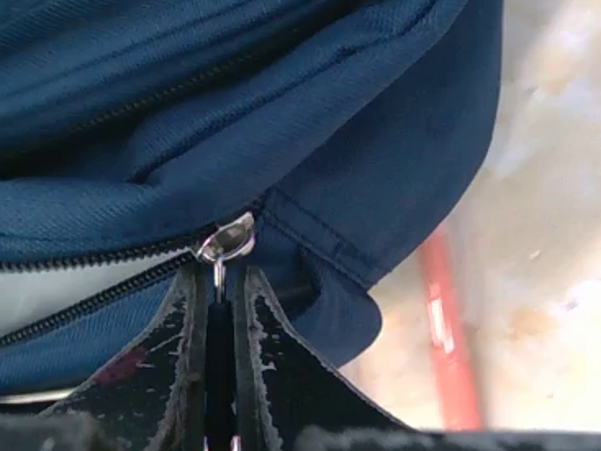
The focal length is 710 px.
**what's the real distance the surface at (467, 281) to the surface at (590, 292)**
I get 3.7 centimetres.

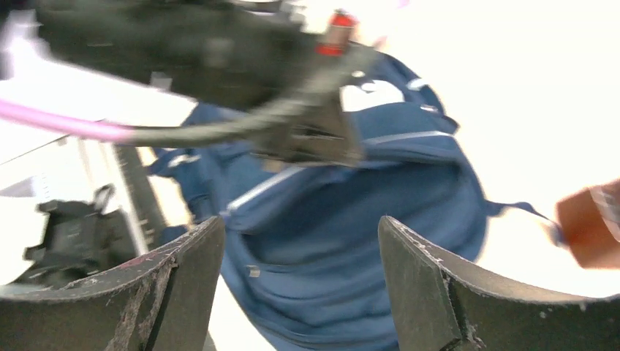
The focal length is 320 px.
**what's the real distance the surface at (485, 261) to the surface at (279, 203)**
I get 28.2 centimetres.

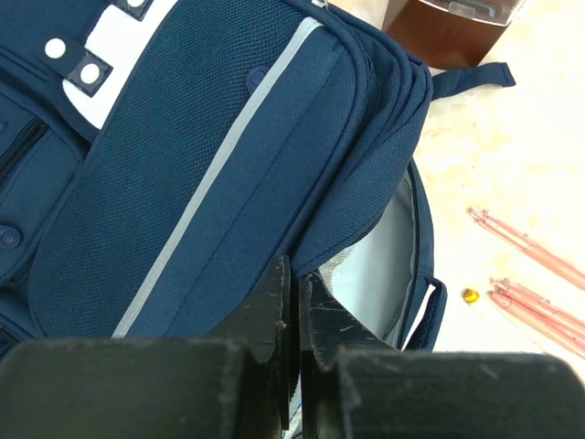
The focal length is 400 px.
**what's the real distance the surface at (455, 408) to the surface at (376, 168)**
I get 12.1 centimetres.

